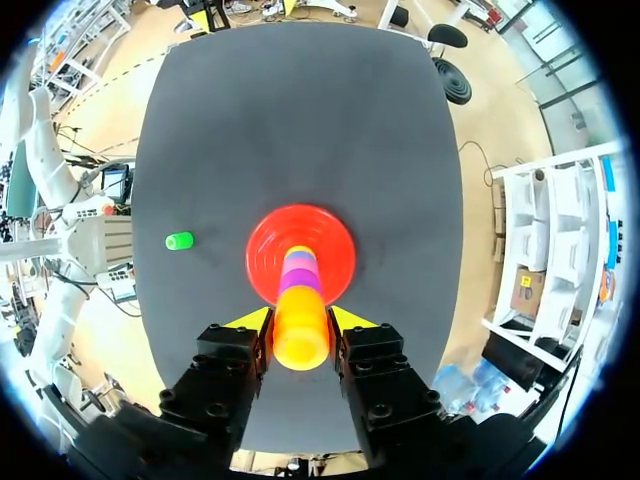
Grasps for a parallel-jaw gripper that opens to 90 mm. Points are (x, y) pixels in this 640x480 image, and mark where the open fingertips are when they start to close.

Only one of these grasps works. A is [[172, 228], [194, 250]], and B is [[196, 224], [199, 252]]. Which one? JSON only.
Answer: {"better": "A", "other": "misses"}

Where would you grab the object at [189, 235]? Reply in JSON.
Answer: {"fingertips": [[180, 227], [183, 254]]}

